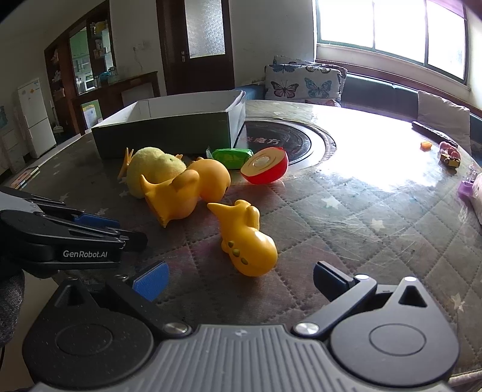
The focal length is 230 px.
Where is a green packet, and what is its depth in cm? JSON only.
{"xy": [230, 157], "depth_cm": 28.4}
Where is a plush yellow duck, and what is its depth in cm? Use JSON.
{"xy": [153, 166], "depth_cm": 22.8}
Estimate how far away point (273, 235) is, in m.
0.194
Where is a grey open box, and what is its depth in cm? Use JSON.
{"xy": [169, 132], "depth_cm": 31.3}
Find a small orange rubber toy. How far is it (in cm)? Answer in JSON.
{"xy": [247, 241], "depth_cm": 14.9}
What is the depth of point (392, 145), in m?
0.351
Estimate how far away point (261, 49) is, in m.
1.638
